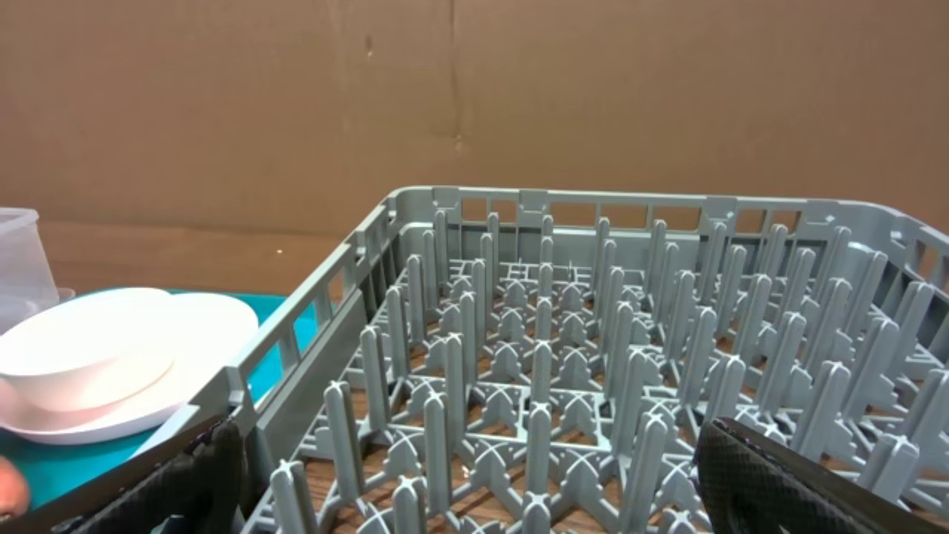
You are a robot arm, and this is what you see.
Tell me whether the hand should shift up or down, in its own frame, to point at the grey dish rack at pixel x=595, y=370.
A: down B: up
A

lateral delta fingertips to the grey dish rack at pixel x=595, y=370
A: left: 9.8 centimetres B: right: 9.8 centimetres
B

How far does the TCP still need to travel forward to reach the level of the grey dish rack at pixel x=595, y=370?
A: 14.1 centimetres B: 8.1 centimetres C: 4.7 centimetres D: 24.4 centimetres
D

